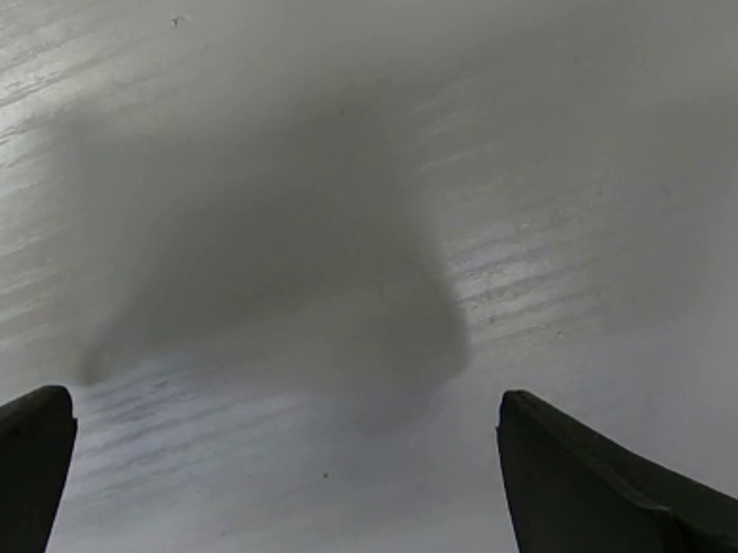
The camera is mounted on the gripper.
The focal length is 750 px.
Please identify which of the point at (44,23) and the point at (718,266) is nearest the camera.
point at (44,23)
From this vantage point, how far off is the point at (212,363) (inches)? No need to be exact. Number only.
6
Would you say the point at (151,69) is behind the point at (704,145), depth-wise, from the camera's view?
no
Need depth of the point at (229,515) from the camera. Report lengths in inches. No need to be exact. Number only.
7
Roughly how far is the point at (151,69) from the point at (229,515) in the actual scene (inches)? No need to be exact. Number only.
4
